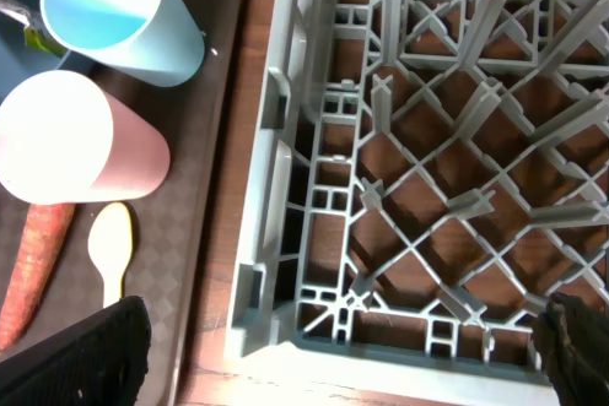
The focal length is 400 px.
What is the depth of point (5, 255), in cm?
30.6
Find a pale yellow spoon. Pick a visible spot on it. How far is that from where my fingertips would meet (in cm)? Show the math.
Where the fingertips would meet: pixel (336, 329), depth ≈ 9.5 cm
Pale yellow spoon: pixel (111, 244), depth ≈ 29.1 cm
Forward = object depth - fingertip depth = 29.1 - 9.5 = 19.6 cm
Right of the fingertips ≈ -16.6 cm
Down from the fingertips ≈ 1.0 cm
Distance = √(forward² + right² + down²) = √(19.6² + (-16.6)² + 1.0²) = 25.7 cm
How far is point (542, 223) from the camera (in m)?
0.247
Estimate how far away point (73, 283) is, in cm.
29.7
